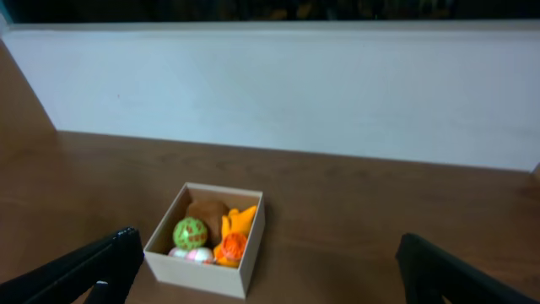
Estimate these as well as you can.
### Quick check: width of the green ball at [190, 233]?
A. 64 mm
B. 43 mm
A.

### how far away is the brown plush at [207, 210] from the camera in this shot
A. 1227 mm
B. 285 mm
C. 2547 mm
D. 591 mm
D.

